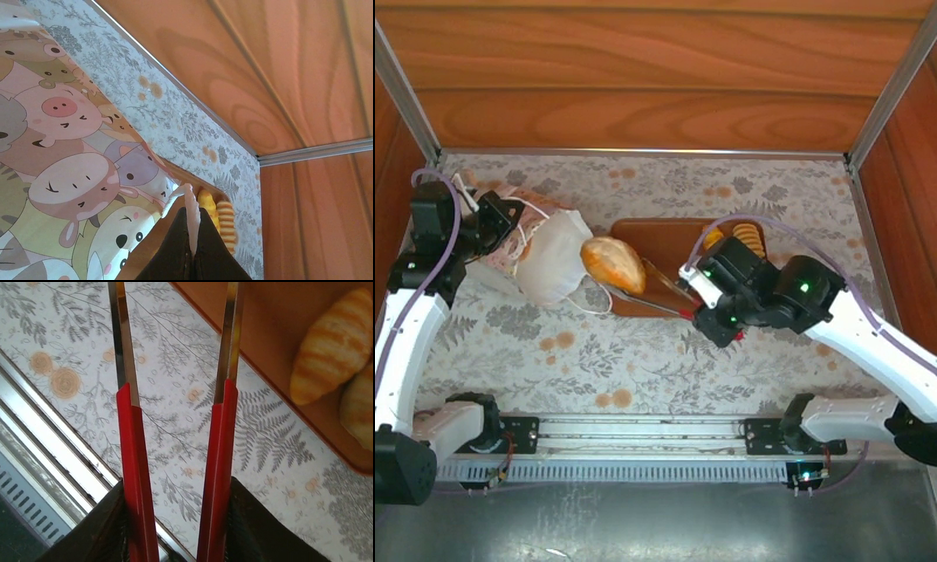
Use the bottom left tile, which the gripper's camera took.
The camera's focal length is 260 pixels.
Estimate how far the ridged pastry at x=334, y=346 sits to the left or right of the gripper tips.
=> The off-center distance of the ridged pastry at x=334, y=346 from the gripper centerline is 16.4 centimetres right.
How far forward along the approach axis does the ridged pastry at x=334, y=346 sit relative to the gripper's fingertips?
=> Along the tool axis, the ridged pastry at x=334, y=346 sits beyond the tool tip by 19.2 centimetres.
